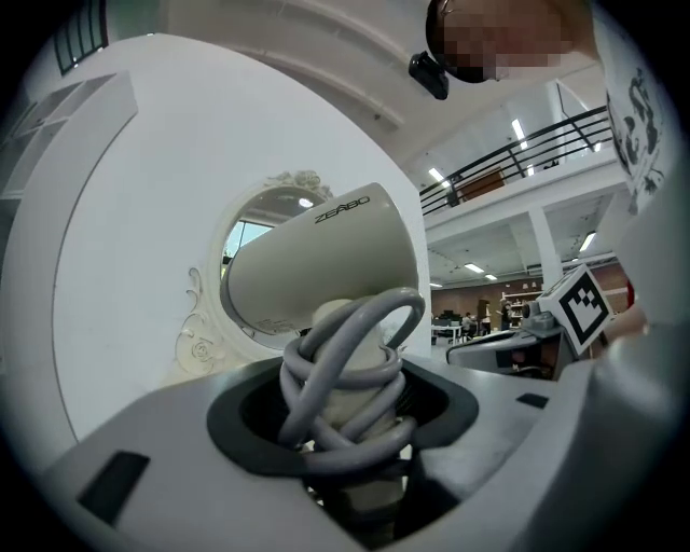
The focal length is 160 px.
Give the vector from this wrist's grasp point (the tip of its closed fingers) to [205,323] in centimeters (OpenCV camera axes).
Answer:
(-39.8, 8.3, 25.9)

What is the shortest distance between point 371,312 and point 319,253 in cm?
4.4

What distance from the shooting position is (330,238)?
0.291 ft

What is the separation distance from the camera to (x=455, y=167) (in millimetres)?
3354

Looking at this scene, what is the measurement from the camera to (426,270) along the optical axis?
1025mm

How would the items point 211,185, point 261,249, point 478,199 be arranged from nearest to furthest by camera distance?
1. point 261,249
2. point 211,185
3. point 478,199

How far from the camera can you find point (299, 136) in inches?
24.61

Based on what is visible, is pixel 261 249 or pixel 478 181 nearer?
pixel 261 249

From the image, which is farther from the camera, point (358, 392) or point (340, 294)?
point (340, 294)

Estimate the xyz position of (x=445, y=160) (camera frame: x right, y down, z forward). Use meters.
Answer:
(2.665, -3.033, 3.324)

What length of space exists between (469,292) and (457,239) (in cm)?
305.5

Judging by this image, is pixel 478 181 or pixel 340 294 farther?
pixel 478 181

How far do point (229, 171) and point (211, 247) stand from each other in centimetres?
29.2

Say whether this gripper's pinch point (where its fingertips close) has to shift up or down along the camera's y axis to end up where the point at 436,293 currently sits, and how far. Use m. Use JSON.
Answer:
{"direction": "down", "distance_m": 0.569}

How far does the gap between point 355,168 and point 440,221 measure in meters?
2.526

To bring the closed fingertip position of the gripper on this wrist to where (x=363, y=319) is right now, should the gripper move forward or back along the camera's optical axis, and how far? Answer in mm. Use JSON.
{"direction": "back", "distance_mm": 42}

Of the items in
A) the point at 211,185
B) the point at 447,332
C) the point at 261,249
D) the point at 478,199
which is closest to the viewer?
the point at 261,249

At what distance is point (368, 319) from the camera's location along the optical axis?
0.068 m

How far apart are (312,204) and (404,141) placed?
460.5cm

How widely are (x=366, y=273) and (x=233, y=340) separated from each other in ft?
1.607

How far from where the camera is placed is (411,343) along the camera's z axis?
0.813 meters

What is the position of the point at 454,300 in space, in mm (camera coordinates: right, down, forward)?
(3814, 848, 4969)

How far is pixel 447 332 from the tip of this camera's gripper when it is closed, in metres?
5.897

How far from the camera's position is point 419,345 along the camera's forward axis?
2.830 feet

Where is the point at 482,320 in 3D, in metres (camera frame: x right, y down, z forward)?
(4.301, 1.401, 4.073)

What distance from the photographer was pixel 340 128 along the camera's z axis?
80.4 cm

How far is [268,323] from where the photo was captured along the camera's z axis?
113 mm
